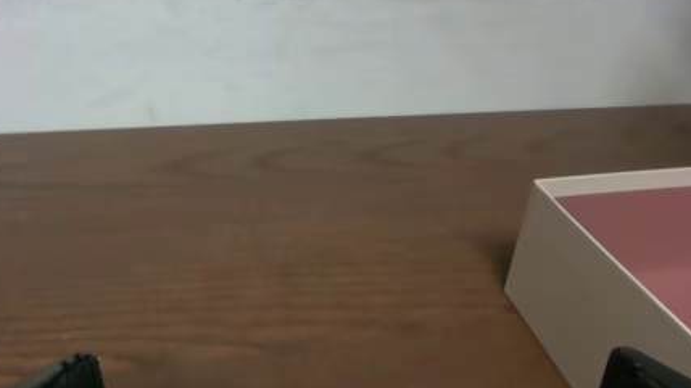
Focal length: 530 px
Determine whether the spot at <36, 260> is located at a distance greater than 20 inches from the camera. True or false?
false

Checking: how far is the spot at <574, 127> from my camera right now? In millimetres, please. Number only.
636

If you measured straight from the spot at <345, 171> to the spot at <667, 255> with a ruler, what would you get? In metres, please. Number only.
0.277

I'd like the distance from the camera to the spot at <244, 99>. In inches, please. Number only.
22.5

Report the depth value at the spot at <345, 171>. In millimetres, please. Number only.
511

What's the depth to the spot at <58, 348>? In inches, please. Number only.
12.3

